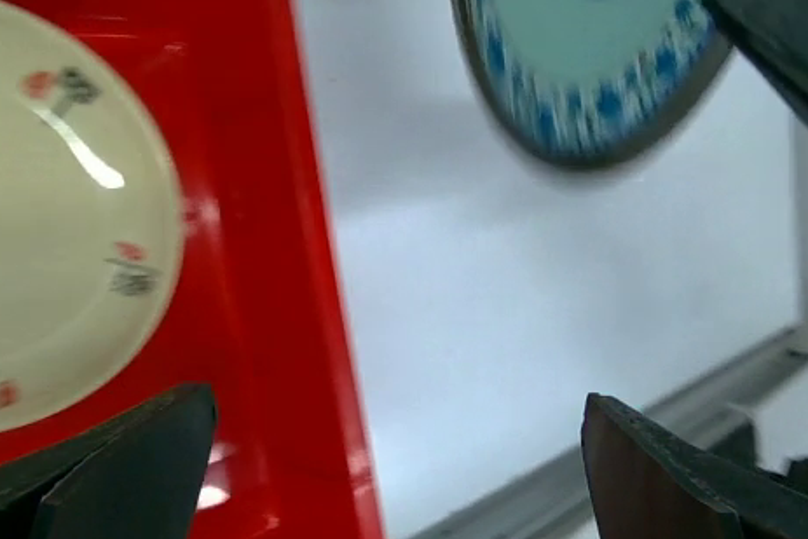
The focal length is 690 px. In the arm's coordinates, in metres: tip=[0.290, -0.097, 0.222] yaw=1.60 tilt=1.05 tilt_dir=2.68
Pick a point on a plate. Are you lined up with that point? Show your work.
Plate: at (23, 234)
Where the gripper would land if lowered straight down: (117, 356)
Gap right in the picture ≈ -0.044 m
Gap up in the picture ≈ 0.049 m
Picture right, in the arm's axes = (cos(yaw), sin(yaw)) = (cos(1.60), sin(1.60)) = (-0.029, 1.000)
Picture up, in the arm's axes = (-sin(yaw), cos(yaw)) = (-1.000, -0.029)
Move = gap right × picture right + gap up × picture up = -0.044 × (-0.029, 1.000) + 0.049 × (-1.000, -0.029) = (-0.048, -0.045) m
New position = tip + move = (0.290, -0.097) + (-0.048, -0.045) = (0.242, -0.142) m
Length of the move = √((-0.048)² + (-0.045)²) = 0.066 m
Lined up (within 0.02 m)? 0.066 ≥ 0.02, so no
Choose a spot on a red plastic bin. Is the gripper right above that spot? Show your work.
Red plastic bin: at (182, 6)
Where the gripper would land if lowered straight down: (117, 356)
Gap right in the picture ≈ 0.013 m
Gap up in the picture ≈ 0.150 m
Picture right, in the arm's axes = (cos(yaw), sin(yaw)) = (cos(1.60), sin(1.60)) = (-0.029, 1.000)
Picture up, in the arm's axes = (-sin(yaw), cos(yaw)) = (-1.000, -0.029)
Move = gap right × picture right + gap up × picture up = 0.013 × (-0.029, 1.000) + 0.150 × (-1.000, -0.029) = (-0.150, 0.009) m
New position = tip + move = (0.290, -0.097) + (-0.150, 0.009) = (0.140, -0.088) m
Length of the move = √((-0.150)² + 0.009²) = 0.150 m
Lined up (within 0.02 m)? 0.150 ≥ 0.02, so no
